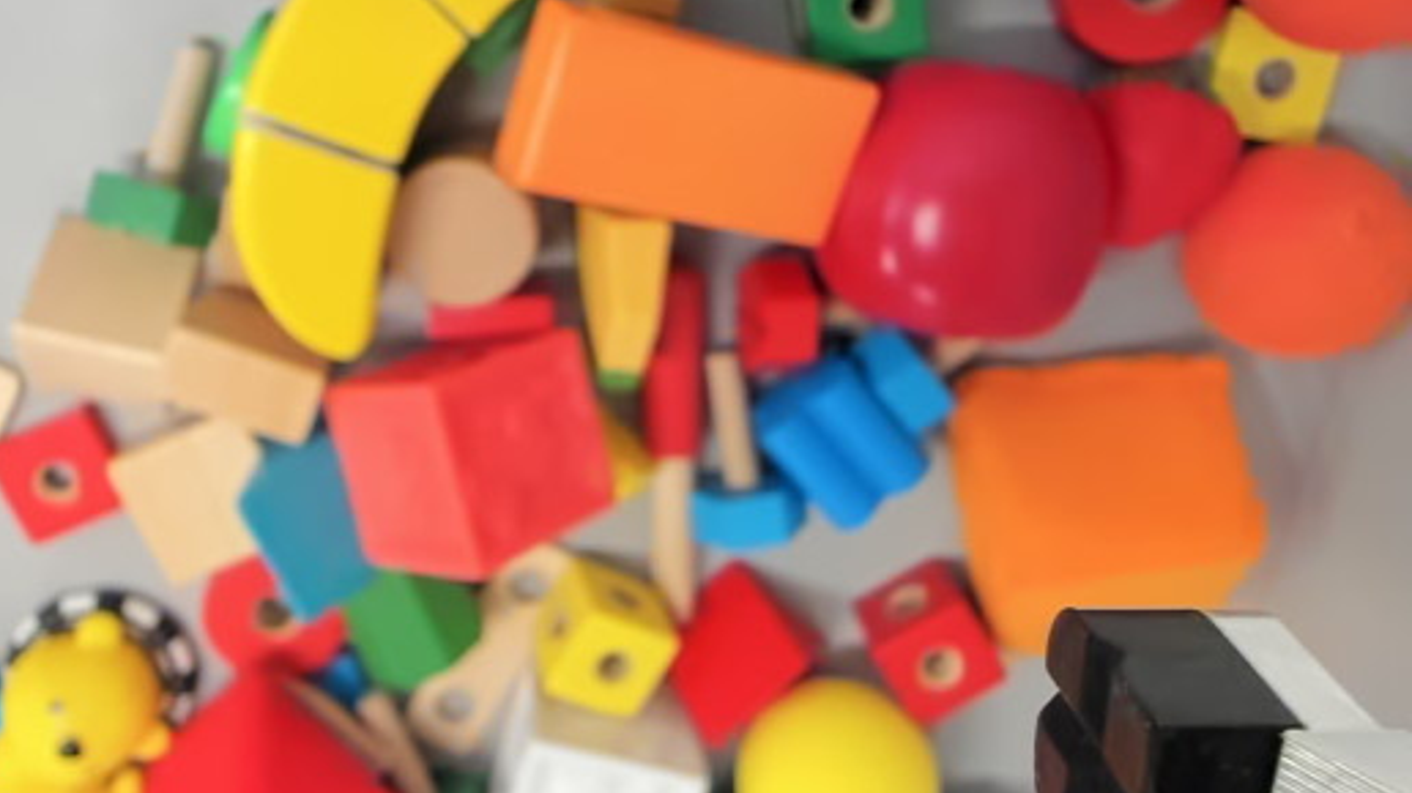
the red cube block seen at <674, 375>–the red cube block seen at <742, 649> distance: 8.9 cm
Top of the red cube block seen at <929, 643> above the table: 2.9 cm
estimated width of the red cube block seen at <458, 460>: 7.3 cm
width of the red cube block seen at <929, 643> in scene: 3.4 cm
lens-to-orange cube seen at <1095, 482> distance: 39.8 cm
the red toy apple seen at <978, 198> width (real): 6.8 cm
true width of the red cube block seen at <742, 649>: 4.2 cm
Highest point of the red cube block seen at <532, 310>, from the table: 3.1 cm
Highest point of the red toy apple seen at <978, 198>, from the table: 7.0 cm
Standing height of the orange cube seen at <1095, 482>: 5.4 cm
